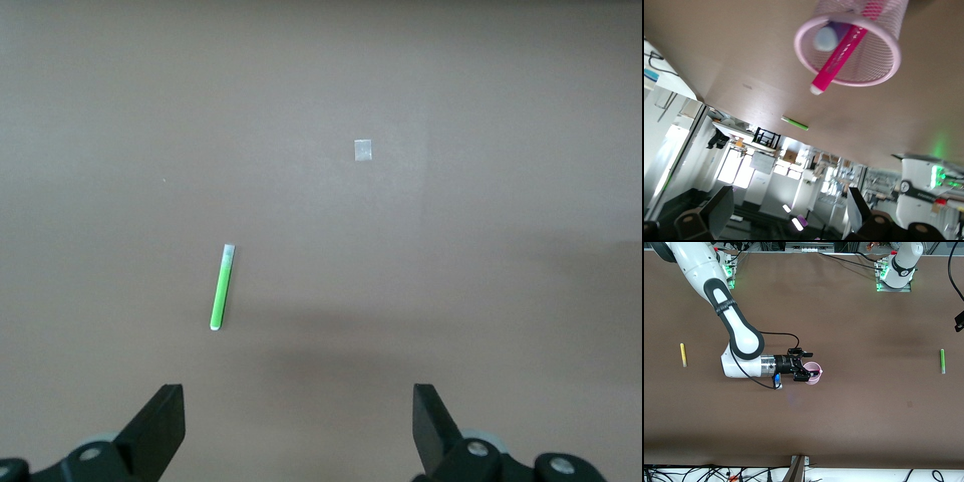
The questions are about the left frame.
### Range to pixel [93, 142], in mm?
572 mm.

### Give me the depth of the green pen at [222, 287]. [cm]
57.2 cm.

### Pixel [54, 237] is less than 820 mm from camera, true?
Yes.

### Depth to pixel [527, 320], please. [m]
0.562 m.

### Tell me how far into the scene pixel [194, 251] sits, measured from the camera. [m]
0.576 m.

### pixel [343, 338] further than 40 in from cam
No.

